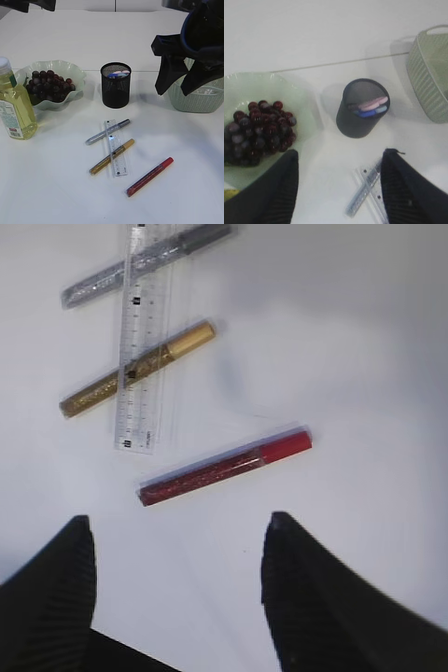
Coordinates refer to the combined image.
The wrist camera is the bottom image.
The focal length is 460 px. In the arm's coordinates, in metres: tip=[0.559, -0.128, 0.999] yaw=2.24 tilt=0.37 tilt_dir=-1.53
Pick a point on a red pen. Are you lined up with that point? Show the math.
Red pen: at (225, 467)
Where the gripper would land: (258, 406)
Offset right in the picture: about -0.020 m
Offset up in the picture: about -0.040 m
Picture right, in the arm's axes = (cos(yaw), sin(yaw)) = (cos(2.24), sin(2.24)) = (-0.620, 0.784)
Picture up, in the arm's axes = (-sin(yaw), cos(yaw)) = (-0.784, -0.620)
Move = offset right * picture right + offset up * picture up = -0.020 * (-0.620, 0.784) + (-0.040) * (-0.784, -0.620) = (0.044, 0.009) m
Target = tip + move = (0.559, -0.128) + (0.044, 0.009) = (0.603, -0.119) m
Distance to move = sqrt(0.044^2 + 0.009^2) = 0.045 m
Lined up (within 0.02 m)? 0.045 >= 0.02, so no
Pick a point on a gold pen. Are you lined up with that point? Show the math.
Gold pen: at (136, 367)
Where the gripper would land: (258, 406)
Offset right in the picture: about -0.085 m
Offset up in the picture: about 0.026 m
Picture right, in the arm's axes = (cos(yaw), sin(yaw)) = (cos(2.24), sin(2.24)) = (-0.620, 0.784)
Picture up, in the arm's axes = (-sin(yaw), cos(yaw)) = (-0.784, -0.620)
Move = offset right * picture right + offset up * picture up = -0.085 * (-0.620, 0.784) + 0.026 * (-0.784, -0.620) = (0.032, -0.083) m
Target = tip + move = (0.559, -0.128) + (0.032, -0.083) = (0.591, -0.211) m
Distance to move = sqrt(0.032^2 + (-0.083)^2) = 0.089 m
Lined up (within 0.02 m)? 0.089 >= 0.02, so no
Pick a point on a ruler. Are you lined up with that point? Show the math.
Ruler: at (143, 346)
Where the gripper would land: (258, 406)
Offset right in the picture: about -0.080 m
Offset up in the picture: about 0.040 m
Picture right, in the arm's axes = (cos(yaw), sin(yaw)) = (cos(2.24), sin(2.24)) = (-0.620, 0.784)
Picture up, in the arm's axes = (-sin(yaw), cos(yaw)) = (-0.784, -0.620)
Move = offset right * picture right + offset up * picture up = -0.080 * (-0.620, 0.784) + 0.040 * (-0.784, -0.620) = (0.018, -0.088) m
Target = tip + move = (0.559, -0.128) + (0.018, -0.088) = (0.577, -0.216) m
Distance to move = sqrt(0.018^2 + (-0.088)^2) = 0.090 m
Lined up (within 0.02 m)? 0.090 >= 0.02, so no
